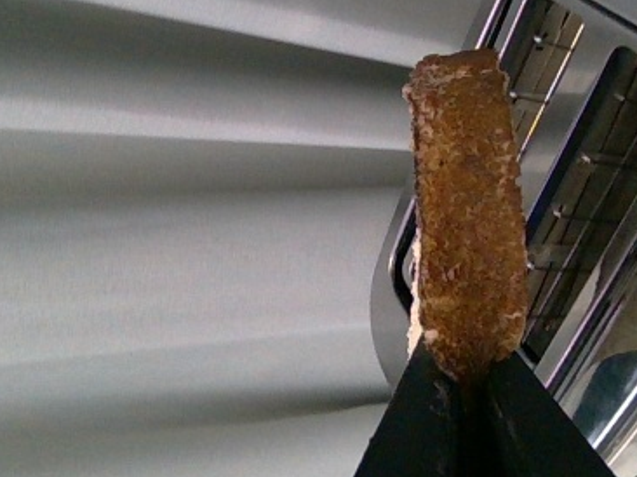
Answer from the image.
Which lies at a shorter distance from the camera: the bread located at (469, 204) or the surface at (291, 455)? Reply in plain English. The bread located at (469, 204) is closest.
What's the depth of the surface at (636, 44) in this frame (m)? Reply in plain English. 0.200 m.
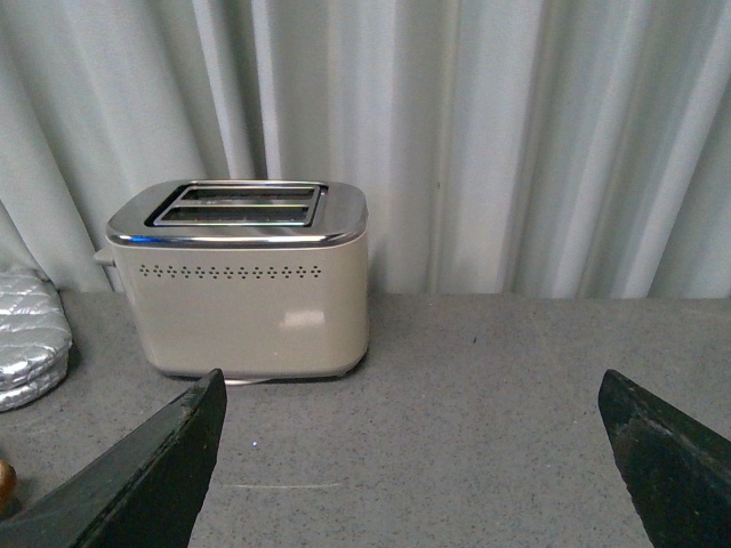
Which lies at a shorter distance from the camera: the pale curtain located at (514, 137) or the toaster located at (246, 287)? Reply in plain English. The toaster is closest.
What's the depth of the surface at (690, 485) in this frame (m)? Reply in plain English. 0.075 m.
